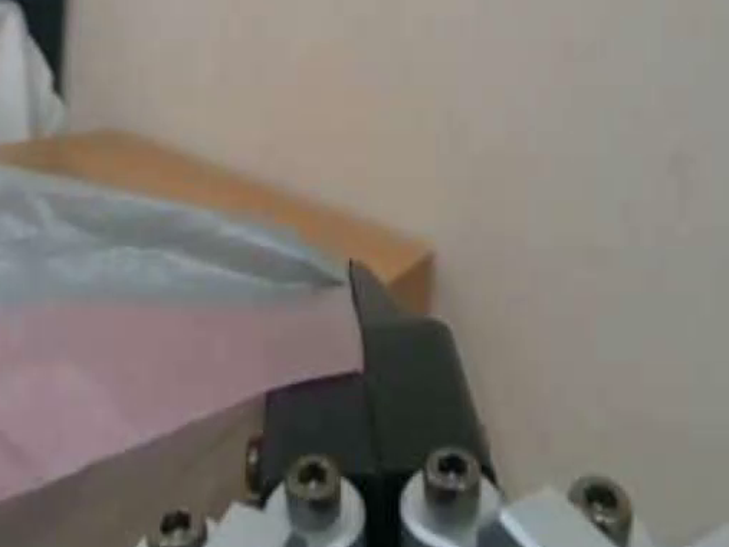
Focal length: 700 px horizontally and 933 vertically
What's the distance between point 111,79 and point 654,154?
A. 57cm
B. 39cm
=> A. 57cm
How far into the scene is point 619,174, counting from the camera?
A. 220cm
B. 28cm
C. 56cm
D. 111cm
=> C. 56cm
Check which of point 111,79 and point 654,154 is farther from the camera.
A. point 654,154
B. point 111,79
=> B. point 111,79
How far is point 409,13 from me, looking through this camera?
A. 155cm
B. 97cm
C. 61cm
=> C. 61cm
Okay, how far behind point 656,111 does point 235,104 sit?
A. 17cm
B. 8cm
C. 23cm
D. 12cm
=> A. 17cm
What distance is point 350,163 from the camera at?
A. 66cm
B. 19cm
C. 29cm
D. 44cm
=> A. 66cm
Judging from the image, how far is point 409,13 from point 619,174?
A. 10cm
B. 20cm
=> B. 20cm
